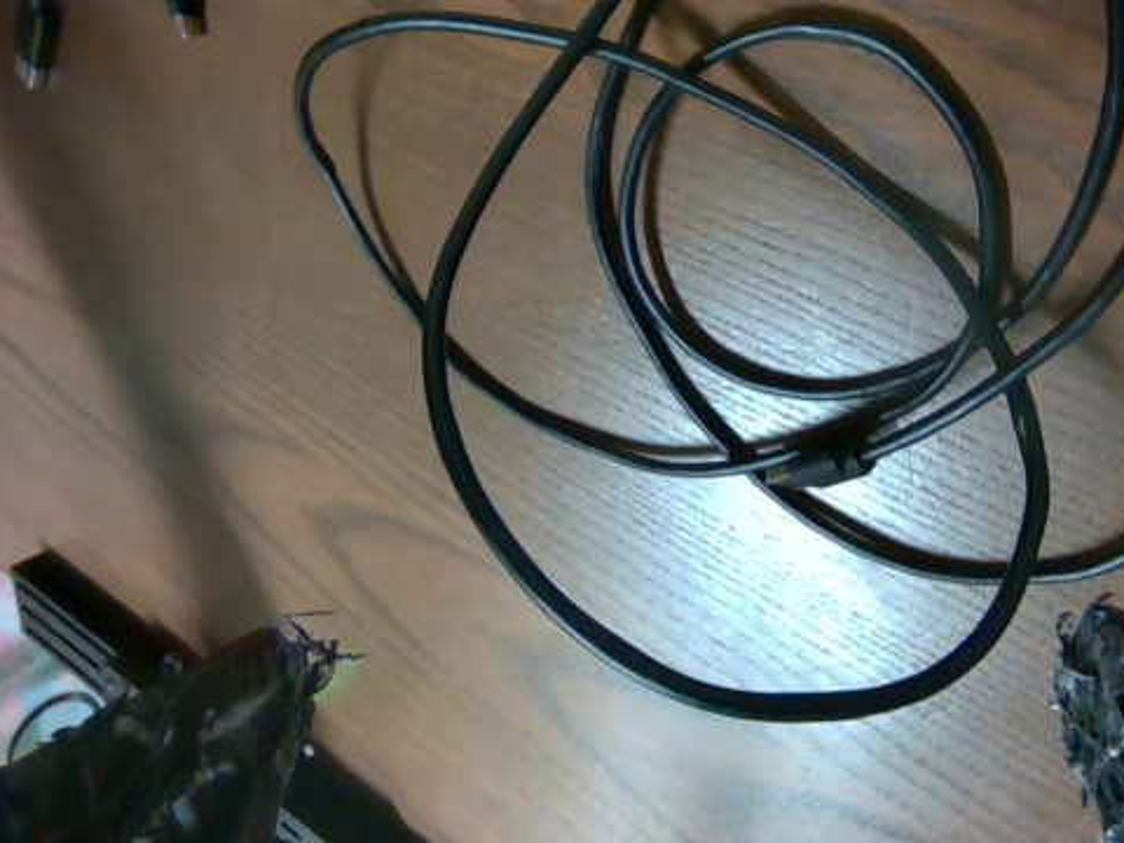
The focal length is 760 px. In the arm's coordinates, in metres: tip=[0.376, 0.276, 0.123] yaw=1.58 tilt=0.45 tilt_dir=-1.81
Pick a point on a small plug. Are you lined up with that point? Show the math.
Small plug: at (38, 48)
Going straight down, the gripper lands at: (871, 410)
Gap right in the image ≈ -0.346 m
Gap up in the image ≈ 0.108 m
Image right, in the arm's axes = (cos(yaw), sin(yaw)) = (cos(1.58), sin(1.58)) = (-0.009, 1.000)
Image up, in the arm's axes = (-sin(yaw), cos(yaw)) = (-1.000, -0.009)
Move = gap right × image right + gap up × image up = -0.346 × (-0.009, 1.000) + 0.108 × (-1.000, -0.009) = (-0.105, -0.347) m
Goal = tip + move = (0.376, 0.276) + (-0.105, -0.347) = (0.271, -0.071) m
Distance to move = √((-0.105)² + (-0.347)²) = 0.363 m
Lined up (within 0.02 m)? 0.363 ≥ 0.02, so no
